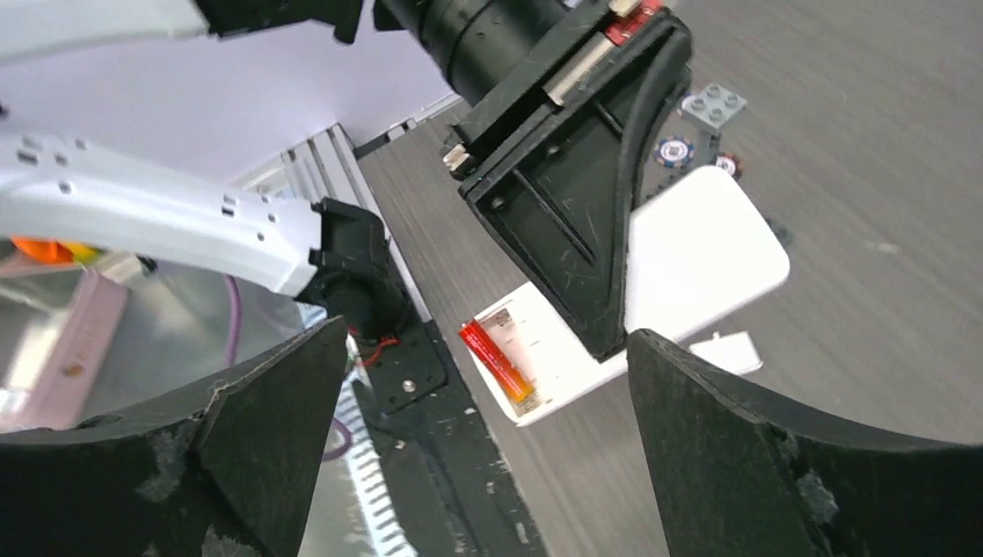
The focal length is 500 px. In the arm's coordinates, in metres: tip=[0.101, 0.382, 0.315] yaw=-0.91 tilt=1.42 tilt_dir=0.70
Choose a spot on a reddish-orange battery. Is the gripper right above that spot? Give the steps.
Reddish-orange battery: pixel (499, 362)
Spot straight below the gripper: (539, 410)
Gap right in the image ≈ -0.015 m
Gap up in the image ≈ 0.019 m
Image right, in the arm's axes = (cos(yaw), sin(yaw)) = (cos(-0.91), sin(-0.91)) = (0.614, -0.790)
Image up, in the arm's axes = (-sin(yaw), cos(yaw)) = (0.790, 0.614)
Move = gap right × image right + gap up × image up = -0.015 × (0.614, -0.790) + 0.019 × (0.790, 0.614) = (0.006, 0.024) m
Goal = tip + move = (0.101, 0.382) + (0.006, 0.024) = (0.107, 0.406) m
Distance to move = √(0.006² + 0.024²) = 0.025 m
Lined up (within 0.02 m)? 0.025 ≥ 0.02, so no
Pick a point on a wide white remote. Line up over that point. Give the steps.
Wide white remote: pixel (696, 250)
Spot straight below the gripper: (539, 410)
Gap right in the image ≈ 0.071 m
Gap up in the image ≈ 0.045 m
Image right, in the arm's axes = (cos(yaw), sin(yaw)) = (cos(-0.91), sin(-0.91)) = (0.614, -0.790)
Image up, in the arm's axes = (-sin(yaw), cos(yaw)) = (0.790, 0.614)
Move = gap right × image right + gap up × image up = 0.071 × (0.614, -0.790) + 0.045 × (0.790, 0.614) = (0.079, -0.028) m
Goal = tip + move = (0.101, 0.382) + (0.079, -0.028) = (0.180, 0.354) m
Distance to move = √(0.079² + (-0.028)²) = 0.084 m
Already lined up (within 0.02 m)? 0.084 ≥ 0.02, so no
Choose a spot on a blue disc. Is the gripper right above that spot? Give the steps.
Blue disc: pixel (672, 151)
Spot straight below the gripper: (539, 410)
Gap right in the image ≈ 0.114 m
Gap up in the image ≈ 0.321 m
Image right, in the arm's axes = (cos(yaw), sin(yaw)) = (cos(-0.91), sin(-0.91)) = (0.614, -0.790)
Image up, in the arm's axes = (-sin(yaw), cos(yaw)) = (0.790, 0.614)
Move = gap right × image right + gap up × image up = 0.114 × (0.614, -0.790) + 0.321 × (0.790, 0.614) = (0.324, 0.107) m
Goal = tip + move = (0.101, 0.382) + (0.324, 0.107) = (0.425, 0.489) m
Distance to move = √(0.324² + 0.107²) = 0.341 m
Lined up (within 0.02 m)? 0.341 ≥ 0.02, so no
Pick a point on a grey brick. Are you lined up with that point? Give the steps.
Grey brick: pixel (719, 105)
Spot straight below the gripper: (539, 410)
Gap right in the image ≈ 0.129 m
Gap up in the image ≈ 0.231 m
Image right, in the arm's axes = (cos(yaw), sin(yaw)) = (cos(-0.91), sin(-0.91)) = (0.614, -0.790)
Image up, in the arm's axes = (-sin(yaw), cos(yaw)) = (0.790, 0.614)
Move = gap right × image right + gap up × image up = 0.129 × (0.614, -0.790) + 0.231 × (0.790, 0.614) = (0.262, 0.040) m
Goal = tip + move = (0.101, 0.382) + (0.262, 0.040) = (0.363, 0.422) m
Distance to move = √(0.262² + 0.040²) = 0.265 m
Lined up (within 0.02 m)? 0.265 ≥ 0.02, so no
